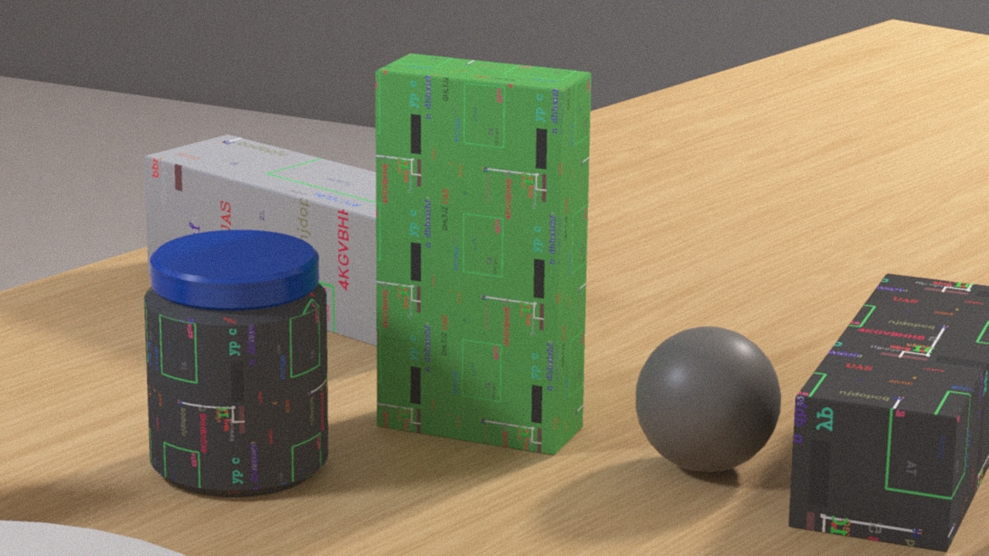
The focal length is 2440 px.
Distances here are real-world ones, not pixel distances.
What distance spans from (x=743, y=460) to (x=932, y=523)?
0.334 feet

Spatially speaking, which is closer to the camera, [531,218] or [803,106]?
[531,218]

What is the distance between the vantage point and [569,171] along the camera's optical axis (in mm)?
1104

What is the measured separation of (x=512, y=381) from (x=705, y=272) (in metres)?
0.295

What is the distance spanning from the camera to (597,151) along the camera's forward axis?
164.8 centimetres

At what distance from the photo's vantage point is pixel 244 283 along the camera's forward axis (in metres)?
1.054

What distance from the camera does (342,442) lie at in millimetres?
1150

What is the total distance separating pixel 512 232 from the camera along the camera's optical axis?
1.111 meters

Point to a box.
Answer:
(897, 418)

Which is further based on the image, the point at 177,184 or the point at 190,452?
the point at 177,184

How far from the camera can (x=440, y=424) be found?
115.5 cm

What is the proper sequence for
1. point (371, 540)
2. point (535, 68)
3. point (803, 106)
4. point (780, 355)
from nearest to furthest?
1. point (371, 540)
2. point (535, 68)
3. point (780, 355)
4. point (803, 106)

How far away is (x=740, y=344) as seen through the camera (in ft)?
3.606

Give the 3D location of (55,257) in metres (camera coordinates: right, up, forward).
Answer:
(-0.744, 0.035, 4.129)

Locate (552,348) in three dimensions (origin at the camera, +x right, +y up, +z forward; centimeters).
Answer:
(2.6, -3.2, 112.1)

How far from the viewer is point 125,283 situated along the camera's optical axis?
1371 millimetres

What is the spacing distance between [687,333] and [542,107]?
0.122 m

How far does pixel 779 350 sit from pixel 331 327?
9.32 inches
